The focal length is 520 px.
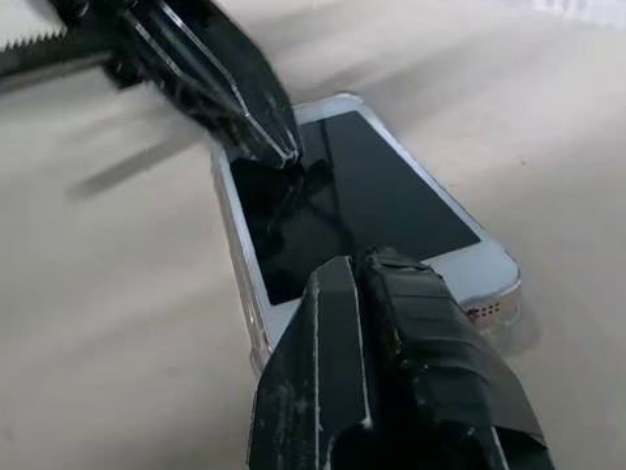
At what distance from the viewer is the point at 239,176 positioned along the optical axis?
15.1 cm

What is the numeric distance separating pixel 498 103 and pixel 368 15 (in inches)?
4.60

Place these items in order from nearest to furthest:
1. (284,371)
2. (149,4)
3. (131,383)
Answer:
(284,371) < (131,383) < (149,4)

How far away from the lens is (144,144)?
0.615 feet

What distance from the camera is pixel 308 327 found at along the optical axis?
6.9 cm

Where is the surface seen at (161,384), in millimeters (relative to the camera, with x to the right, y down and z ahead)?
(-33, 33, 112)

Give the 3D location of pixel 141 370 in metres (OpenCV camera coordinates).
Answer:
(-0.039, 0.030, 0.115)

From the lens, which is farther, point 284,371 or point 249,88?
point 249,88

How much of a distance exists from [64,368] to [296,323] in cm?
7.4

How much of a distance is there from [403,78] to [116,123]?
11.9cm

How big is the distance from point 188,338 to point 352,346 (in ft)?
0.217

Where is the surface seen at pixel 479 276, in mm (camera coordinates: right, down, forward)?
(37, 9, 116)

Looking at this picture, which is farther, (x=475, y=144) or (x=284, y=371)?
(x=475, y=144)

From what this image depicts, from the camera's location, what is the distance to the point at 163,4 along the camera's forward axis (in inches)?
5.77

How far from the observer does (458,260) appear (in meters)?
0.120

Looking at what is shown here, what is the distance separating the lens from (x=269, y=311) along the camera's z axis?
115 millimetres

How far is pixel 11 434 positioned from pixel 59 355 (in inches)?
0.78

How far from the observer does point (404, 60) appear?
229mm

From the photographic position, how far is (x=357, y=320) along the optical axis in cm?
7.0

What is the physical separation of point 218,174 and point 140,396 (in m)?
0.072

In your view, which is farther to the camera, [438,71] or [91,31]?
[438,71]

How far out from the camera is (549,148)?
0.167 metres

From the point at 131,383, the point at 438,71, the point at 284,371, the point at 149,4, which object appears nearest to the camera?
the point at 284,371
